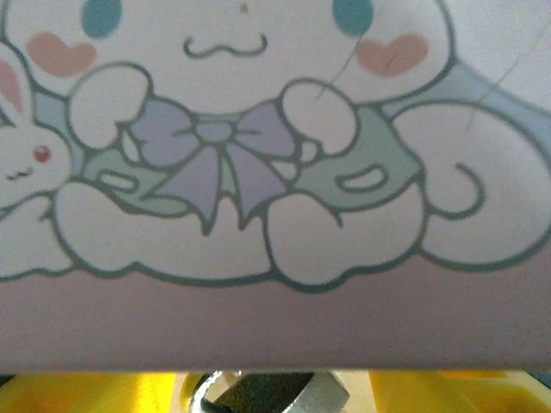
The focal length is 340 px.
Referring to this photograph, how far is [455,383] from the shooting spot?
5.9 centimetres

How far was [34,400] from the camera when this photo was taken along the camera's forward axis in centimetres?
5.8

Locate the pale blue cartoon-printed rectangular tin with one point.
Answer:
(276, 215)

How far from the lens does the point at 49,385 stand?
0.06 metres

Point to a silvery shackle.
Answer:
(318, 396)
